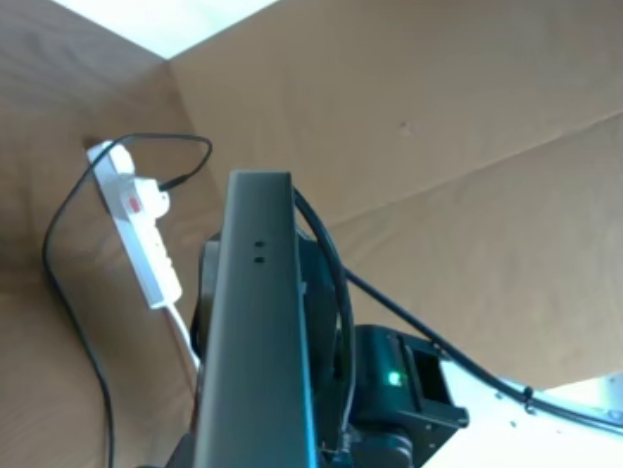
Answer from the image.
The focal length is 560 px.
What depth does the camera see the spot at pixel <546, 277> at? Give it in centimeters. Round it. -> approximately 102 cm
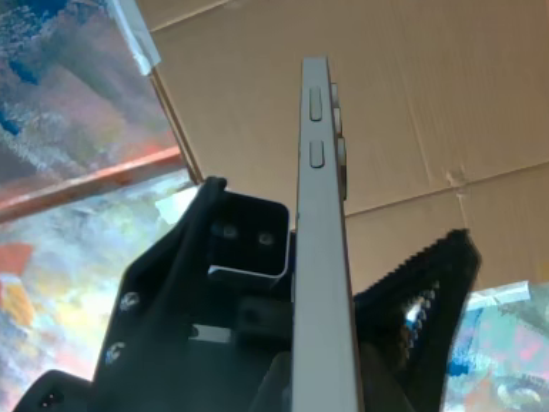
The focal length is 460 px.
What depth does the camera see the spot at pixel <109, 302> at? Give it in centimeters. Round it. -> approximately 96 cm
